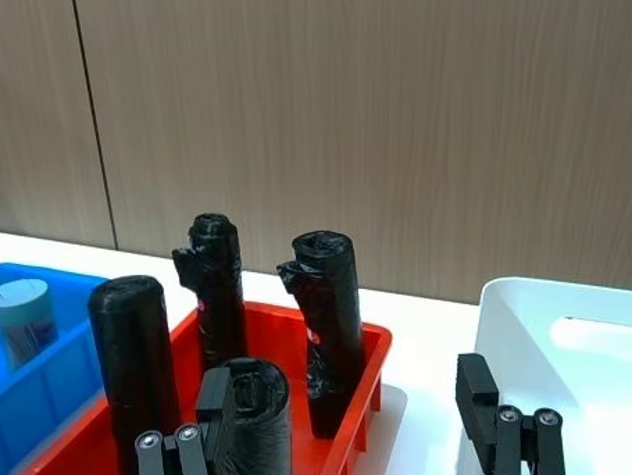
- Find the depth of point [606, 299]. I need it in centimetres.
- Point [606, 299] sits about 42.1 centimetres away.
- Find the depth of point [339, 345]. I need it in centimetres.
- Point [339, 345] sits about 41.6 centimetres away.
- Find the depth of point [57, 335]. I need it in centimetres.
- Point [57, 335] sits about 52.9 centimetres away.
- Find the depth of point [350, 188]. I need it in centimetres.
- Point [350, 188] sits about 62.0 centimetres away.
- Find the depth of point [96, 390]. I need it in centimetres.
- Point [96, 390] sits about 50.4 centimetres away.
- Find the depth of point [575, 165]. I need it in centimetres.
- Point [575, 165] sits about 53.1 centimetres away.
